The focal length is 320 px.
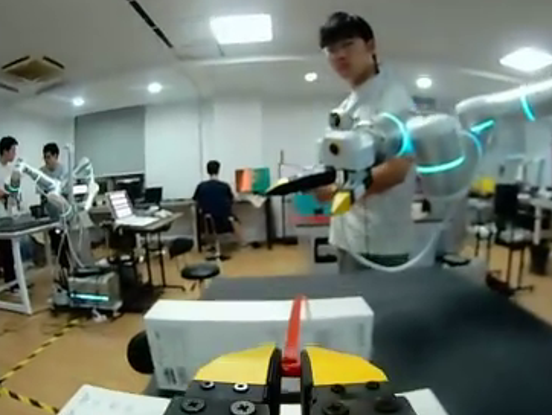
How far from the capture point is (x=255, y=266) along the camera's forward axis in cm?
397.8

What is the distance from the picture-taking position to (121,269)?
8.176 ft

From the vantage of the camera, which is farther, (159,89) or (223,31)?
(159,89)

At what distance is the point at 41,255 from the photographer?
4010 millimetres

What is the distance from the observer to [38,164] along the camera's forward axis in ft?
15.078

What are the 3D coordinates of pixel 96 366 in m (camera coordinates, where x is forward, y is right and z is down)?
(1.575, -1.105, 0.959)

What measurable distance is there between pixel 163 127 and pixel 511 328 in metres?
5.348

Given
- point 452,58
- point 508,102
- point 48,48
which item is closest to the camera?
point 508,102

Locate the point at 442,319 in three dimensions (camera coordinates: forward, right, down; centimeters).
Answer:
(53.2, 31.6, 21.5)

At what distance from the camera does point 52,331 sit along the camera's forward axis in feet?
6.338

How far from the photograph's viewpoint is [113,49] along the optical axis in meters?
3.052

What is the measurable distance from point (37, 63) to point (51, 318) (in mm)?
2875

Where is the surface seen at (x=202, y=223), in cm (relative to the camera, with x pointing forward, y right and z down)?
(485.7, -113.1, 24.4)

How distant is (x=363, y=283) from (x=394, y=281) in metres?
0.083

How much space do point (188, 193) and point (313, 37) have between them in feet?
9.971

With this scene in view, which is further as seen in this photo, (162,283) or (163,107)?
(163,107)

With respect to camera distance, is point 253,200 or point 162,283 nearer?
point 162,283

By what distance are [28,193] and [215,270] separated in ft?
14.530

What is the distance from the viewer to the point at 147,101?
487.5cm

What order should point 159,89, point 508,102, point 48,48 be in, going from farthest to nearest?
point 159,89
point 48,48
point 508,102

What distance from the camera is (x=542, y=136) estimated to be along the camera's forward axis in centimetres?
460.4

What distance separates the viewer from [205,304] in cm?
41.2

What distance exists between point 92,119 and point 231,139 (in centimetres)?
265.8
